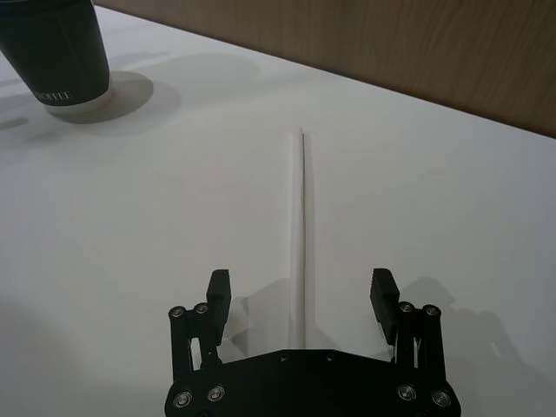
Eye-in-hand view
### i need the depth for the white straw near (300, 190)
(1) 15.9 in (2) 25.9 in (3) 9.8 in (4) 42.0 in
3

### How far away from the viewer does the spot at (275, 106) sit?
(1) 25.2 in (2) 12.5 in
2

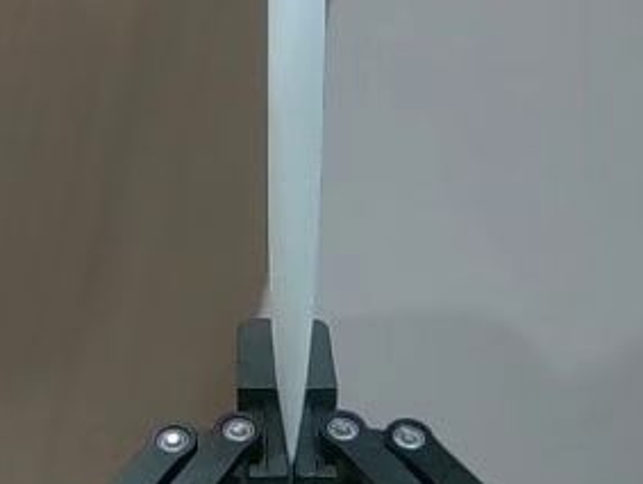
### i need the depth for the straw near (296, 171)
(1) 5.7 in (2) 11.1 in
1

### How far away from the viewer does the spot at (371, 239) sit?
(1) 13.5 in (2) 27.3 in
2

